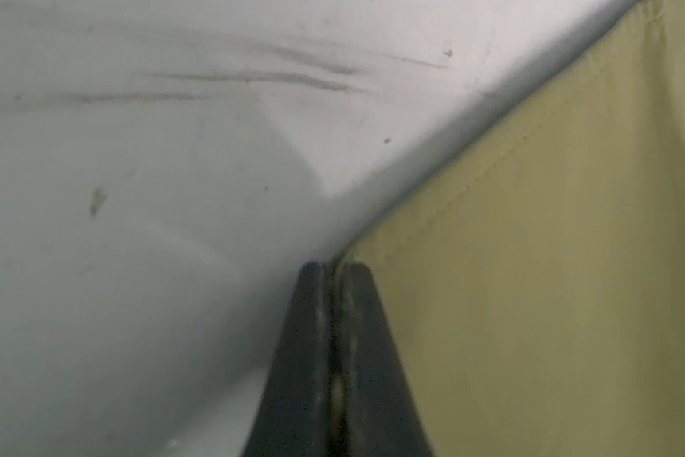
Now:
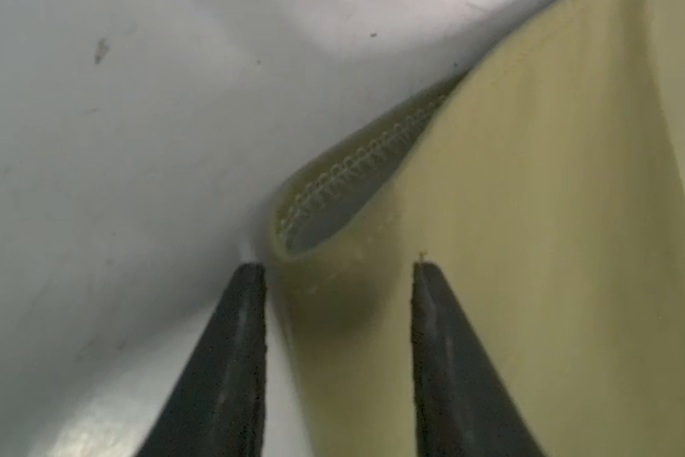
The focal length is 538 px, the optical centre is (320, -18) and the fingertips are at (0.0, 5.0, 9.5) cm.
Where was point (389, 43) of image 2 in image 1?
[404, 146]
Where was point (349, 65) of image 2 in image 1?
[363, 177]
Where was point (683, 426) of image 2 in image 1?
out of view
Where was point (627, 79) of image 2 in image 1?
[654, 134]
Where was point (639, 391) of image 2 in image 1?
out of view
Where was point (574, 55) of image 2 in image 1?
[600, 114]
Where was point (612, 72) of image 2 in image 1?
[639, 127]
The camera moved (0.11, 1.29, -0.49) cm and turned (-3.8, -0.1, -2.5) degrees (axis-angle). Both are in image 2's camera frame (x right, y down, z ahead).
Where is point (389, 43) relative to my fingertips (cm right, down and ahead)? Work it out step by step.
Match in image 1: (404, 146)
Lens distortion: small, but non-square pixels can throw off triangulation
Estimated depth ≈ 12.1 cm
Right of the camera = (x - centre x) * depth / focal length = (389 - 320) * 12.1 / 538 = 1.6 cm
Down from the camera = (y - centre y) * depth / focal length = (43 - (-18)) * 12.1 / 538 = 1.4 cm
Offset = (right, down, depth) - fingertips = (1.6, 1.4, 12.1) - (0.0, 5.0, 9.5) = (1.6, -3.6, 2.6) cm
Between the fingers? no
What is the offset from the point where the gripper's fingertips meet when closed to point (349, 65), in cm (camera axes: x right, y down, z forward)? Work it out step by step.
Match in image 1: (363, 177)
Lens distortion: small, but non-square pixels can throw off triangulation
Estimated depth ≈ 11.4 cm
Right of the camera = (x - centre x) * depth / focal length = (349 - 320) * 11.4 / 538 = 0.6 cm
Down from the camera = (y - centre y) * depth / focal length = (65 - (-18)) * 11.4 / 538 = 1.8 cm
Offset = (right, down, depth) - fingertips = (0.6, 1.8, 11.4) - (0.0, 5.0, 9.5) = (0.6, -3.2, 1.9) cm
Between the fingers? no
